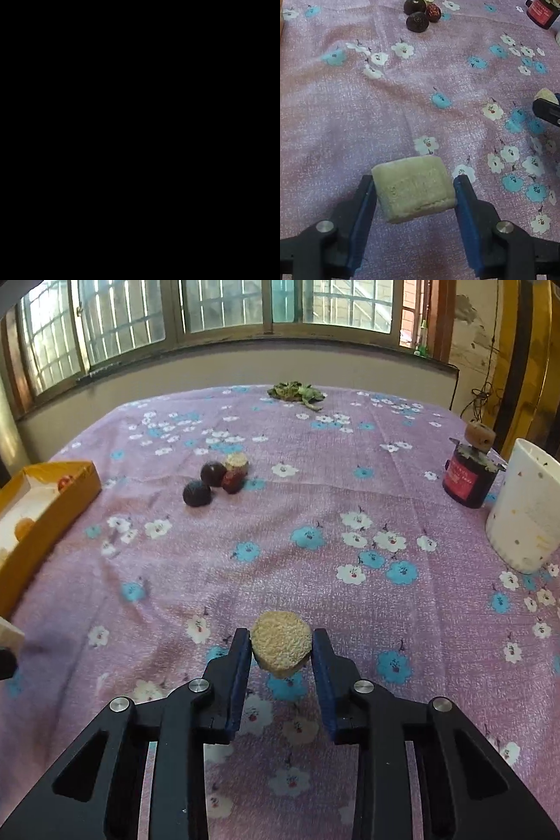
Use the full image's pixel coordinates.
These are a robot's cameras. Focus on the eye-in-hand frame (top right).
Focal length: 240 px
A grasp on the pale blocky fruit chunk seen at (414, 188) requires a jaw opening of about 1.4 inches.
